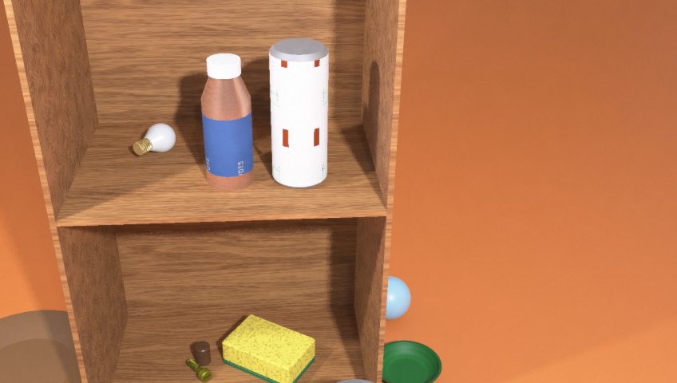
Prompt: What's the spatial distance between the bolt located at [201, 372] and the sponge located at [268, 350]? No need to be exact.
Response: ~8 centimeters

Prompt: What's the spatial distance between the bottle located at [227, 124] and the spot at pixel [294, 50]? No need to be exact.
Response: ~9 centimeters

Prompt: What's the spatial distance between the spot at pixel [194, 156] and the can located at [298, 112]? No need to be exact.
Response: ~15 centimeters

